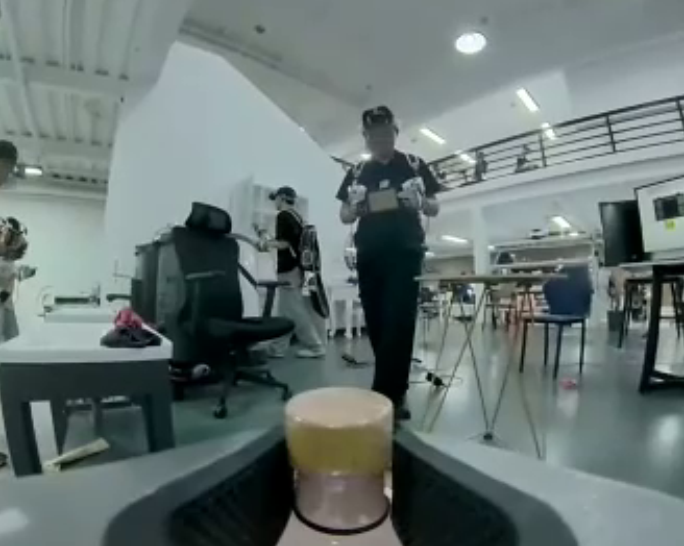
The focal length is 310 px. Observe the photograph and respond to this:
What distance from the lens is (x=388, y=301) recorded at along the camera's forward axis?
1554 mm

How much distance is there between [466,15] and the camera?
444.1 centimetres

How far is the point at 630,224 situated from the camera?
5.525 ft

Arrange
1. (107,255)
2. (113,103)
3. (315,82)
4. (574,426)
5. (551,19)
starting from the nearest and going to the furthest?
(574,426)
(107,255)
(113,103)
(551,19)
(315,82)

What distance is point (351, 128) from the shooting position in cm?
819.8

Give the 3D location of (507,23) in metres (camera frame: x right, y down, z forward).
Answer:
(2.981, -4.513, 4.422)

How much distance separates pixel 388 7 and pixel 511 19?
2219 mm

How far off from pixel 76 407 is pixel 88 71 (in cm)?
285.4

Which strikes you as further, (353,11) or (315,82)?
(315,82)

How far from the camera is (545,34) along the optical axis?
4.318m

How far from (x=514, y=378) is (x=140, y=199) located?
3134 millimetres

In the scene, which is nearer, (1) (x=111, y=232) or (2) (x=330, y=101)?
(1) (x=111, y=232)

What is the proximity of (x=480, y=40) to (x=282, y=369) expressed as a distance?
5.559 metres

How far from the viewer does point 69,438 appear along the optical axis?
809mm

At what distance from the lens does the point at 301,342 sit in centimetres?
308.5

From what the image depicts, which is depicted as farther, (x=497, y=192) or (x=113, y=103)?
(x=497, y=192)

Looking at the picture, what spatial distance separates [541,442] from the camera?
103.9 cm

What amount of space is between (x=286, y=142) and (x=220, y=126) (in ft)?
3.269

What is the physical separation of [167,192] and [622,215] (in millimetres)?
3618

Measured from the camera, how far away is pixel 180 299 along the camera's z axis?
6.081 feet

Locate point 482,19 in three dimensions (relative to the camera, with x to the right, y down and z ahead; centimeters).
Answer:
(250.4, -453.8, 445.9)

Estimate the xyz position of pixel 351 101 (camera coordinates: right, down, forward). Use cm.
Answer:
(23.0, -425.9, 722.9)

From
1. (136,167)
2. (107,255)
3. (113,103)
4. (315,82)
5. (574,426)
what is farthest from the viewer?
(315,82)
